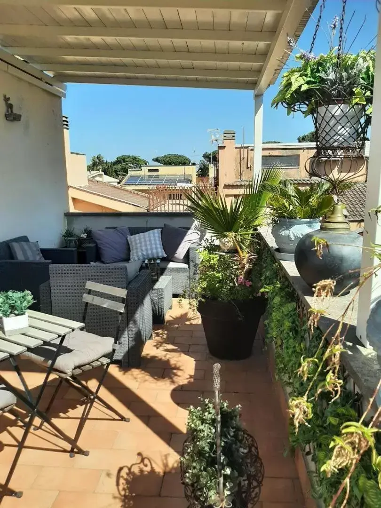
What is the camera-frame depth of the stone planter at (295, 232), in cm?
226.4
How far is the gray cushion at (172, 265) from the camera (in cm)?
477.0
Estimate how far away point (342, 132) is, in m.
1.77
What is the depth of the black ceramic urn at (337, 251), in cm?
152.9
